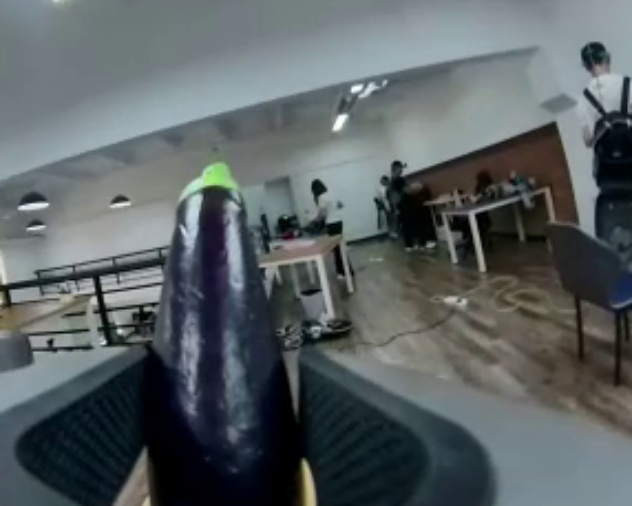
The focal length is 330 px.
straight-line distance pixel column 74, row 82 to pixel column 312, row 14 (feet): 8.6
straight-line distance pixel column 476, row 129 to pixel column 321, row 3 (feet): 11.4
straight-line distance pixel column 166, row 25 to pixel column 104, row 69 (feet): 2.7
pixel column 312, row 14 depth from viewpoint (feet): 9.0
